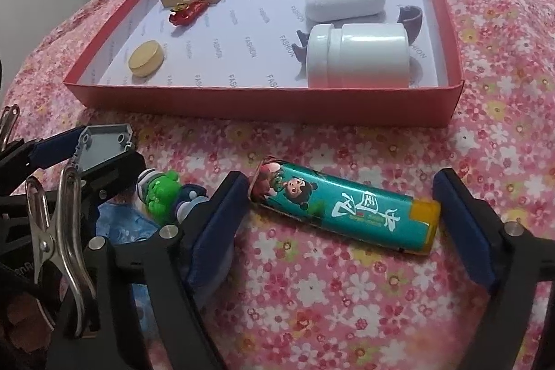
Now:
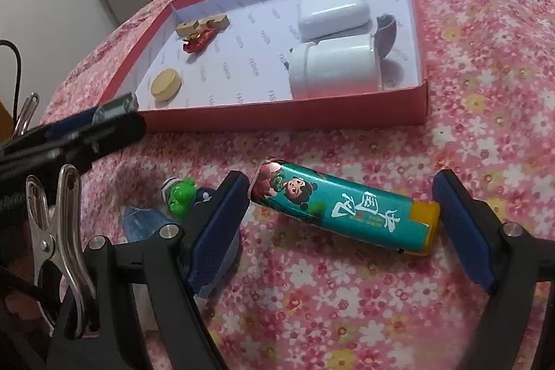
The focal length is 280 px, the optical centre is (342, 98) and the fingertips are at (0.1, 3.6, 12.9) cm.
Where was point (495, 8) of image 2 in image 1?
[515, 15]
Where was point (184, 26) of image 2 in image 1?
out of view
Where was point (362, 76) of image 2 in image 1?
[392, 69]
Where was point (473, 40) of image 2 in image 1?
[491, 45]
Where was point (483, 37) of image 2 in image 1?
[503, 43]
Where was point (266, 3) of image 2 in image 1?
out of view
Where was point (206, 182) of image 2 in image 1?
[191, 177]
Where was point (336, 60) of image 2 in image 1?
[365, 49]
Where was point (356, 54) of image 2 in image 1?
[388, 45]
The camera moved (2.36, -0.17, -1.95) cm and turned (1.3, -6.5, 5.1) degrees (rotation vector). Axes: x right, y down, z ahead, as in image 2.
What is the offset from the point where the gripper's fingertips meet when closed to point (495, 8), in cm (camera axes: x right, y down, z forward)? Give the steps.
In image 1: (515, 15)
Lens distortion: too large to triangulate
Depth ≈ 16.2 cm
Right of the camera ≈ 10.4 cm
Down from the camera ≈ -6.1 cm
Offset = (right, down, depth) − fingertips = (10.4, -6.1, 16.2) − (0.1, 3.6, 12.9) = (10.3, -9.7, 3.3) cm
Between the fingers? no
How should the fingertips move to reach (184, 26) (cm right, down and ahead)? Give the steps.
In image 1: out of view, so can't triangulate
Depth ≈ 26.6 cm
Right of the camera ≈ -17.3 cm
Down from the camera ≈ -8.0 cm
Offset = (right, down, depth) − fingertips = (-17.3, -8.0, 26.6) − (0.1, 3.6, 12.9) = (-17.4, -11.6, 13.7) cm
Between the fingers? no
